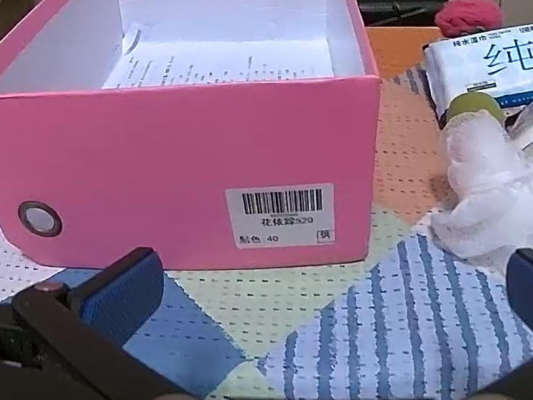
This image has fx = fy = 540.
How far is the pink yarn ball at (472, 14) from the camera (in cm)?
47.5
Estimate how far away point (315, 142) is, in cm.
23.0
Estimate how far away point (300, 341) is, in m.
0.234
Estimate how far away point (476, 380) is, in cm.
21.2
